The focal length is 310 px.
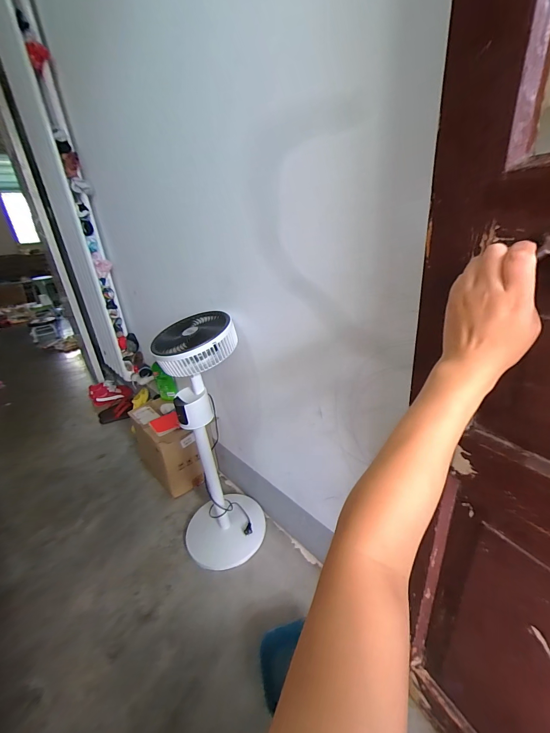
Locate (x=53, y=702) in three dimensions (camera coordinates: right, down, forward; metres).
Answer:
(-0.536, 0.813, 0.749)

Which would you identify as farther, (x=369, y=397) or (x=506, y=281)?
(x=369, y=397)

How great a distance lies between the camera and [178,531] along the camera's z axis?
1.162 metres

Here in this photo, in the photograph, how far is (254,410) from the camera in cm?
104.3

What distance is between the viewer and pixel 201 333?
878mm

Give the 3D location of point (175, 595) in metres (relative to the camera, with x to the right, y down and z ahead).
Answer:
(-0.301, 0.696, 0.940)

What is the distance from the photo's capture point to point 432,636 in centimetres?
60.6

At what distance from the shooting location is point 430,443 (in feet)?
0.940

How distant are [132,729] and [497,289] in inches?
45.54

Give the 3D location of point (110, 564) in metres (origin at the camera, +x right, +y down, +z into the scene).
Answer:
(-0.511, 0.615, 0.964)

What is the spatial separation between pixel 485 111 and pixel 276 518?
4.114 ft

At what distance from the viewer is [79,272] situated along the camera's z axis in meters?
1.974

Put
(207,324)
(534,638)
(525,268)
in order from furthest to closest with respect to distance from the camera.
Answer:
1. (207,324)
2. (534,638)
3. (525,268)

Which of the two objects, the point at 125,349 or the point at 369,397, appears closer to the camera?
the point at 369,397

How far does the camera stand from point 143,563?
1.035m

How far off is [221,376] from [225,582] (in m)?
0.685

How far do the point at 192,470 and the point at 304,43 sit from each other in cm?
242.4

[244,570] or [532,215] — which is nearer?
[532,215]

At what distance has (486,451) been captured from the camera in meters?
0.387

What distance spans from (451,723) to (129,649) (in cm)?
77.8

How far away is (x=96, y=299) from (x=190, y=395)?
170.5 centimetres

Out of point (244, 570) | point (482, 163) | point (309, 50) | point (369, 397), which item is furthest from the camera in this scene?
point (309, 50)

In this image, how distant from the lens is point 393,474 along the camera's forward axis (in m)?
0.280
